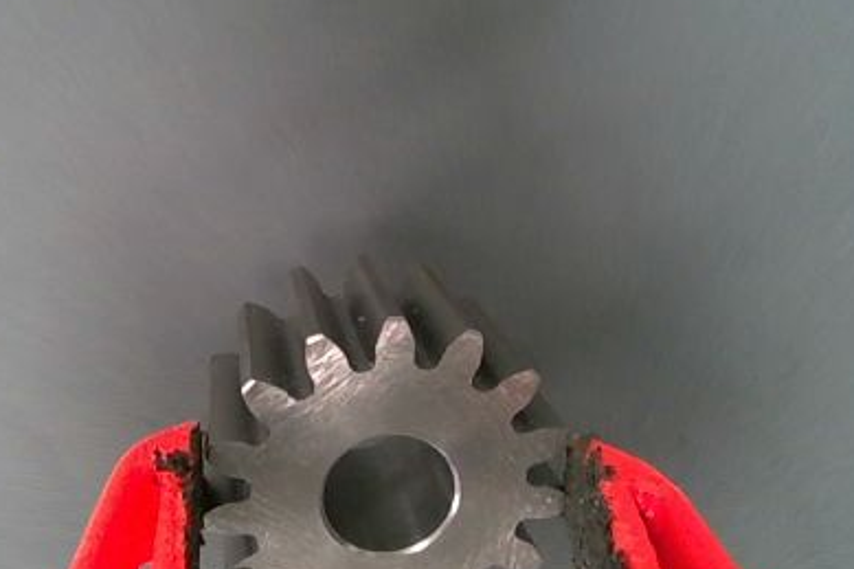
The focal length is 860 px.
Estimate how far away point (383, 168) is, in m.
0.136
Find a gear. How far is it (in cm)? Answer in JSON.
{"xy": [387, 464], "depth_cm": 10.2}
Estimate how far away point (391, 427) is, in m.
0.092
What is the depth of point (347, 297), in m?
0.111
